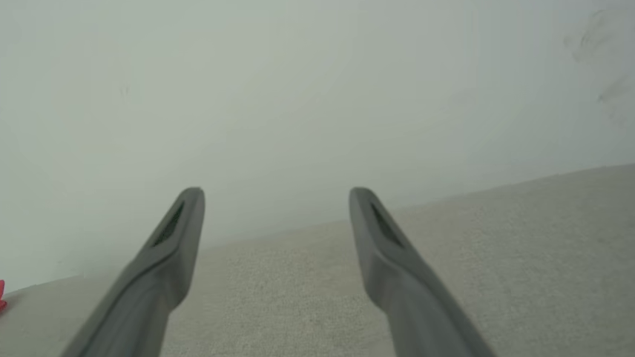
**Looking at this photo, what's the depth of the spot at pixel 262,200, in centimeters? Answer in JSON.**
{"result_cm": 68.1}

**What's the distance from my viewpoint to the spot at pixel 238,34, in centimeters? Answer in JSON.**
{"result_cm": 56.4}

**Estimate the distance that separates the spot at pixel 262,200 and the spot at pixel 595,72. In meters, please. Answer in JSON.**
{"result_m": 0.561}

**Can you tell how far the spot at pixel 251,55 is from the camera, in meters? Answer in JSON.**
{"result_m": 0.576}

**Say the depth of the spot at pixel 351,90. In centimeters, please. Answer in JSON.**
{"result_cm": 59.3}

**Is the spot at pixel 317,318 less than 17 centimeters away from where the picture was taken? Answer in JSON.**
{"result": false}

